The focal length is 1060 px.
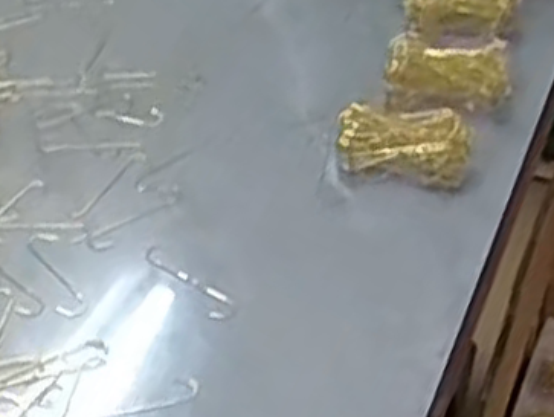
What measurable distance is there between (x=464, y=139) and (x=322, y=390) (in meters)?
0.183

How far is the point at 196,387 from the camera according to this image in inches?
18.14

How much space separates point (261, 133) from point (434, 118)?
0.102m

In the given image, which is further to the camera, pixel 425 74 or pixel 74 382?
pixel 425 74

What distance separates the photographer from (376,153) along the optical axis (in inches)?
22.96

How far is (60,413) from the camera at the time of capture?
1.495 ft

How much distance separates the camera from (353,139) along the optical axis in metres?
0.587

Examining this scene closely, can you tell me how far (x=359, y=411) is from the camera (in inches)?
18.42

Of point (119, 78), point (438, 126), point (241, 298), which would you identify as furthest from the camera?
point (119, 78)

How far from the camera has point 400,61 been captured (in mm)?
636

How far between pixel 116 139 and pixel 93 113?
3.1cm

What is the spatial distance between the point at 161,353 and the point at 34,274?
0.084 meters

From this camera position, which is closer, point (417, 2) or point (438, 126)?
point (438, 126)

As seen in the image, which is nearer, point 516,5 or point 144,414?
point 144,414

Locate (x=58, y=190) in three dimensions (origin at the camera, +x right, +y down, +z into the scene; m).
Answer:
(-0.119, -0.010, 0.570)

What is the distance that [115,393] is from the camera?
1.524 ft

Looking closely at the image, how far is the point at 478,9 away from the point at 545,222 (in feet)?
0.679

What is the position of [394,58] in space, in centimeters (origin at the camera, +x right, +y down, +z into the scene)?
(6.9, -8.8, 63.7)

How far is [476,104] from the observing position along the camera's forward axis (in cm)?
62.9

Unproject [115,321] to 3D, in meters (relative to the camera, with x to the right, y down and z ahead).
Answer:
(-0.077, 0.054, 0.497)

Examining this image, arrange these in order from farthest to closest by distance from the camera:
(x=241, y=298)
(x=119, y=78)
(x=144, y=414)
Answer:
1. (x=119, y=78)
2. (x=241, y=298)
3. (x=144, y=414)

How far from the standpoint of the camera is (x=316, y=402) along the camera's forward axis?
47.1 centimetres

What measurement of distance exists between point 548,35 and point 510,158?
0.132 metres
